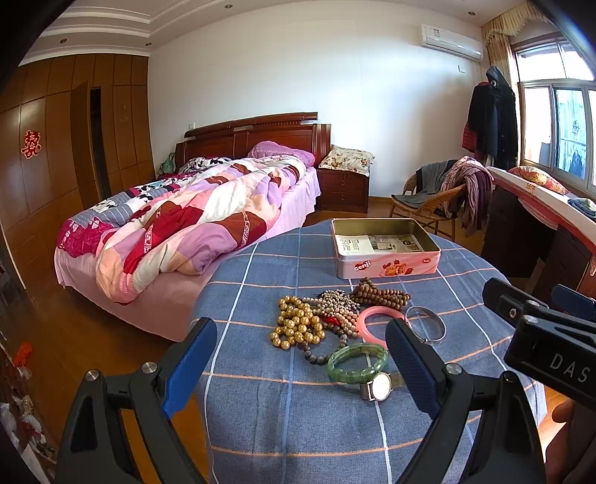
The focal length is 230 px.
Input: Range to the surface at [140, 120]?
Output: around 92.3 in
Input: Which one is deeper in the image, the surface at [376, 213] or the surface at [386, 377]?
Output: the surface at [376, 213]
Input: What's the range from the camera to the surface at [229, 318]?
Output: around 12.1 in
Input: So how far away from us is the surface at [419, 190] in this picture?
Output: around 58.8 in
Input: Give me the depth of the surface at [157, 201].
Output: around 37.8 in
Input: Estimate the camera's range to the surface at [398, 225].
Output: around 19.5 in
